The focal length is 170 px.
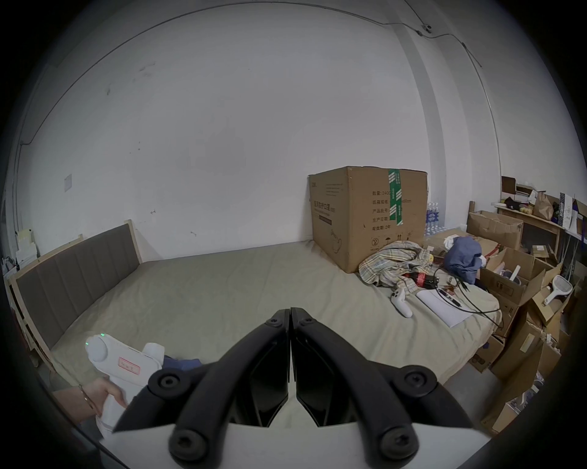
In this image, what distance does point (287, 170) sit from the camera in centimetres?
120.4

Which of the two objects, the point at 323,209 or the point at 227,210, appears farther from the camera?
the point at 227,210

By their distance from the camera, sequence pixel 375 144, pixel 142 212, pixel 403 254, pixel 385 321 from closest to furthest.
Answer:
pixel 385 321
pixel 403 254
pixel 142 212
pixel 375 144

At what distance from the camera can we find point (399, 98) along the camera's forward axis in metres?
1.184

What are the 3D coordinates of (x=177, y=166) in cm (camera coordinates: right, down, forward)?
(-85.9, -50.5, 103.1)

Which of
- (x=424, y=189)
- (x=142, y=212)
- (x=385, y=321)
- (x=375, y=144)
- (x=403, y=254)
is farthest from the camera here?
(x=375, y=144)

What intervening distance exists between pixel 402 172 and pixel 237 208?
1.066 meters

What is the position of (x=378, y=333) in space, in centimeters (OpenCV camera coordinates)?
(24.8, 29.0, 41.9)

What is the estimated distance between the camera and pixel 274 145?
1.135 m

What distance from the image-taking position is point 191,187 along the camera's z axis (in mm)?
1095

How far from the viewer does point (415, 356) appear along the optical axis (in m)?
0.305

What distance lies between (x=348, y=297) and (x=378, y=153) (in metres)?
1.277

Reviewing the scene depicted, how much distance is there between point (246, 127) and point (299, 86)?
1.787 feet

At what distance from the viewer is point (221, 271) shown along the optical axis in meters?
0.912

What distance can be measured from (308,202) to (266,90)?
0.946 metres

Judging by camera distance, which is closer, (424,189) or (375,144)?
(424,189)

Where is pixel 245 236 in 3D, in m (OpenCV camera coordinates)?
(-0.360, 0.013, 1.267)

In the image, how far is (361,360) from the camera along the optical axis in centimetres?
5.4

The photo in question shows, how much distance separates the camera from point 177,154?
3.306 feet

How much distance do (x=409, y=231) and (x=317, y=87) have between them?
4.137 ft

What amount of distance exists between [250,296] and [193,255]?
842 millimetres

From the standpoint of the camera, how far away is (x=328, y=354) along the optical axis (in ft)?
0.198

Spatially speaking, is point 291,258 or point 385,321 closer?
point 385,321
